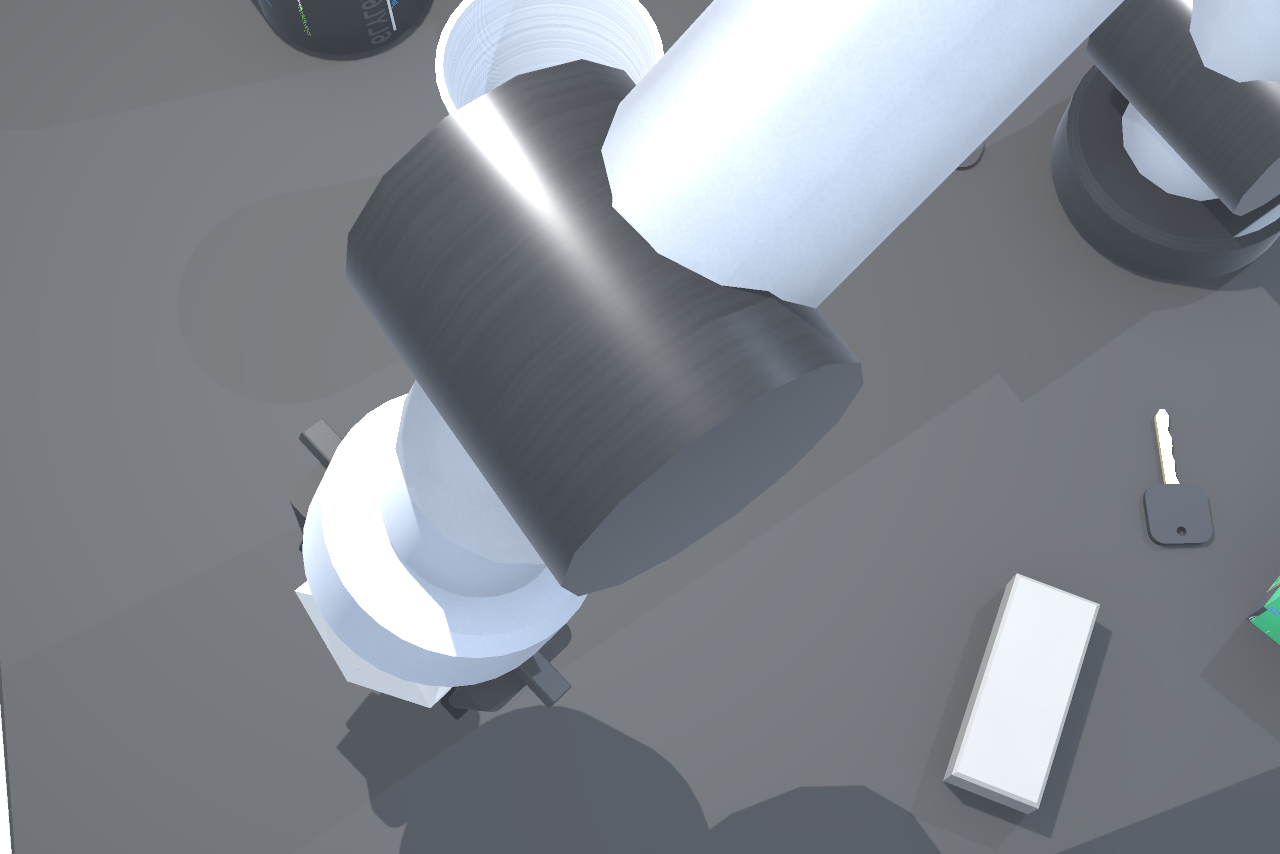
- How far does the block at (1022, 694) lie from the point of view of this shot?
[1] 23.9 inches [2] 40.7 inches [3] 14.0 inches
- [1] 23.9 inches
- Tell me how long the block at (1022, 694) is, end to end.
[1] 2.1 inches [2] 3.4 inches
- [2] 3.4 inches
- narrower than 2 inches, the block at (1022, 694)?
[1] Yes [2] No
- [1] Yes
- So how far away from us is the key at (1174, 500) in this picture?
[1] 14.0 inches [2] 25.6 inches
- [2] 25.6 inches
